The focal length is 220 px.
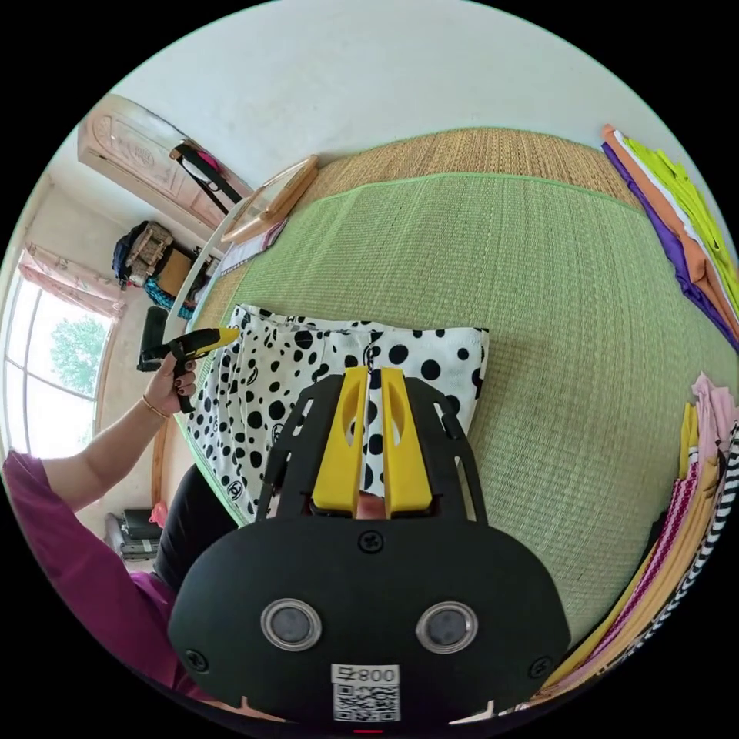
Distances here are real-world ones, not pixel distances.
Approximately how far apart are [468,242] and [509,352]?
0.542ft

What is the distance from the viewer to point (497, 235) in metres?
0.225

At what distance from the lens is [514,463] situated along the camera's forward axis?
0.165 metres

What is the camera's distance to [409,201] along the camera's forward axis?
0.308m

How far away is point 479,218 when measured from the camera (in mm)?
242

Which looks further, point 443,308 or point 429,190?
point 429,190

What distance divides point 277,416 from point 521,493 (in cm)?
31.4

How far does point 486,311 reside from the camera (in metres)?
0.215

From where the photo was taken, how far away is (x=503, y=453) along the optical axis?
0.172 m

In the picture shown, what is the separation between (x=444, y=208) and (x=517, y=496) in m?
0.393

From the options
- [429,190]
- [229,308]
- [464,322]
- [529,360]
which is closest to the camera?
[529,360]

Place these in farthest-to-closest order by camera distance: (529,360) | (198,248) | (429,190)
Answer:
(198,248)
(429,190)
(529,360)

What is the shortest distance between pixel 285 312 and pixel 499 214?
15.60 inches

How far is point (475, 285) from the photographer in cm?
22.7

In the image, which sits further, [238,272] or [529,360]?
[238,272]

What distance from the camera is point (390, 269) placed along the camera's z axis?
287 mm

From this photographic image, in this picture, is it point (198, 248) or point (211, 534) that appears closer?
point (211, 534)

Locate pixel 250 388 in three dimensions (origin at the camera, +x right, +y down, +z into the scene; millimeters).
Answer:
(-210, 20, 337)

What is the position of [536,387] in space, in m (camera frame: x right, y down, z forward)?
(0.158, 0.011, 0.173)

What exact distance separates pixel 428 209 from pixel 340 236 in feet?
0.555

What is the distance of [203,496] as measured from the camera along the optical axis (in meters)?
0.353

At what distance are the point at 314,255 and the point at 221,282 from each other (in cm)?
50.5

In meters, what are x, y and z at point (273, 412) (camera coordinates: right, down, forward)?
(-0.148, 0.053, 0.301)
